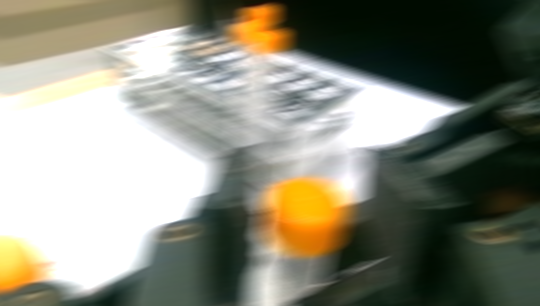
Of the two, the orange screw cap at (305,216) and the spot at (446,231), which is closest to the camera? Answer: the spot at (446,231)
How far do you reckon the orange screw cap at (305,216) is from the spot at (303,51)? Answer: 51.4 inches
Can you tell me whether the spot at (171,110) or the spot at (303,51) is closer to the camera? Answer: the spot at (171,110)
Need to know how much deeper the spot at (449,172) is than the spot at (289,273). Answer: 1.0 inches
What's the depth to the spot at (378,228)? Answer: 3.5 inches
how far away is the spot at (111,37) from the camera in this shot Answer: 63.6 inches
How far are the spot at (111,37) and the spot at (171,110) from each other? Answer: 57.3 inches
